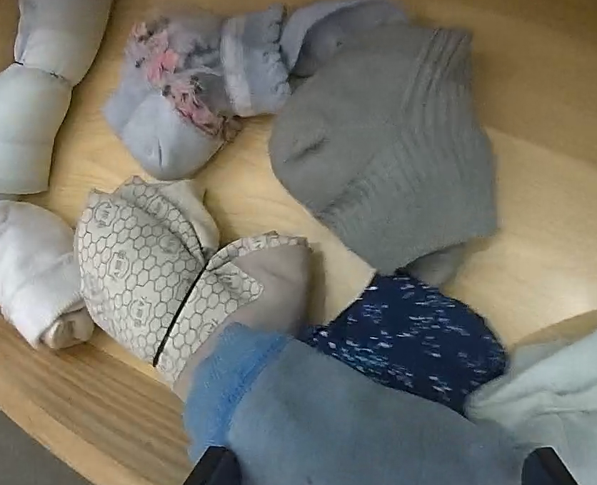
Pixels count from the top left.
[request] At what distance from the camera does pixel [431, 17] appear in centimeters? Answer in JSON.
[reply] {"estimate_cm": 24.3}
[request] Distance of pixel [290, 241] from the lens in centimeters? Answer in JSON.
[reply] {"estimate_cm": 23.1}
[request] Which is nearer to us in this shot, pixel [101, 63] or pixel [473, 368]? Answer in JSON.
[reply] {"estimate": "pixel [473, 368]"}
